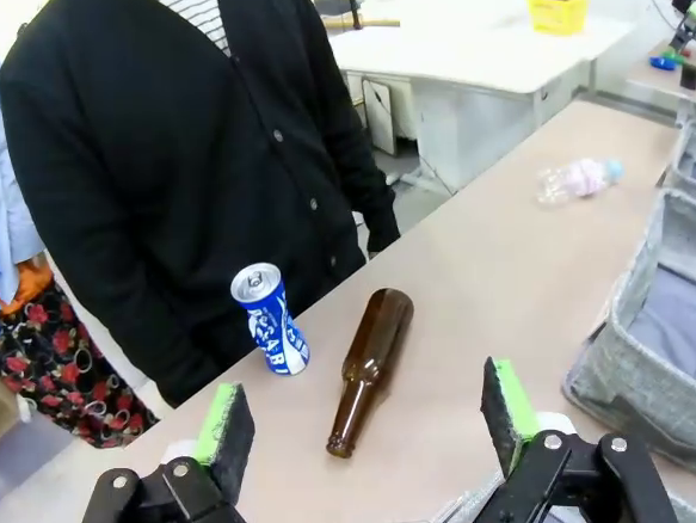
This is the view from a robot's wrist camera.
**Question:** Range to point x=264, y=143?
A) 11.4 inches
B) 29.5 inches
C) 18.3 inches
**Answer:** C

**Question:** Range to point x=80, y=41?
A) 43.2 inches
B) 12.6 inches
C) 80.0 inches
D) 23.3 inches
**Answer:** B

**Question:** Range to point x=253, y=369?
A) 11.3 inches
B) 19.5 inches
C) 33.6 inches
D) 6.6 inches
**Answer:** B

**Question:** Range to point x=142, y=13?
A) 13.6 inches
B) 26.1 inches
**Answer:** A

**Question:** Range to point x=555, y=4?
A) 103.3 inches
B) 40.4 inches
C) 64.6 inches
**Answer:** C

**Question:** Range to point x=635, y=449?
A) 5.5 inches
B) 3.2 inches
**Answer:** B

